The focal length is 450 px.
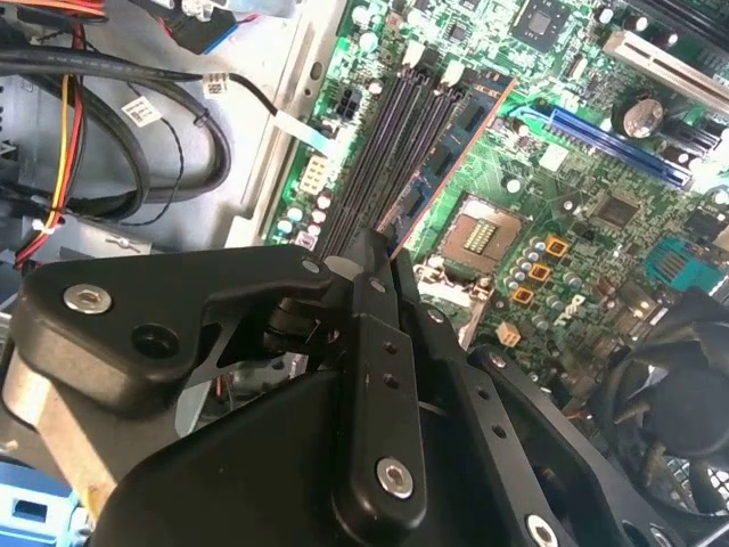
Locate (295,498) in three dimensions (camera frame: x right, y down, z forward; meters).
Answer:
(-0.009, 0.031, 0.061)

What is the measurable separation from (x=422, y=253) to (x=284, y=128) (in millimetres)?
110

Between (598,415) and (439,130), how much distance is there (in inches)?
7.31

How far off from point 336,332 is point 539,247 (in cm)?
19.8

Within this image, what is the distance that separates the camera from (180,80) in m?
0.224

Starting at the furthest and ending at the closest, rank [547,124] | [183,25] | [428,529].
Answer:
[547,124], [183,25], [428,529]

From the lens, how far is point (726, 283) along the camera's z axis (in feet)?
0.824

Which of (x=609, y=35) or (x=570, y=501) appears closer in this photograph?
(x=570, y=501)

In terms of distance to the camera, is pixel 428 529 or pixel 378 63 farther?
pixel 378 63

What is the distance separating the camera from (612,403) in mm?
255

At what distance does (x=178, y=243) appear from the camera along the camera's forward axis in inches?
11.31

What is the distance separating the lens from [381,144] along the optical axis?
0.240m

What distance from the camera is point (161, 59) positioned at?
234 mm

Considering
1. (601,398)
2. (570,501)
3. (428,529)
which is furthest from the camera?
(601,398)

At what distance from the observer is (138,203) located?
244mm

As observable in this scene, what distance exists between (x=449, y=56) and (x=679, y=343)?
18.9 centimetres

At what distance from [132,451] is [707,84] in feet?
0.924

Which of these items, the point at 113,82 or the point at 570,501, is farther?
the point at 113,82

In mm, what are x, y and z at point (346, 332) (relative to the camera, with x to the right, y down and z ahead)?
(-4, 13, 101)

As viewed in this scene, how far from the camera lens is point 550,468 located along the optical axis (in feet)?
0.304

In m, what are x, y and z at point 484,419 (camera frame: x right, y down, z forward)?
(0.022, 0.027, 0.081)

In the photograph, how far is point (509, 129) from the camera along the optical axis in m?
0.242

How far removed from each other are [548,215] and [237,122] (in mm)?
188
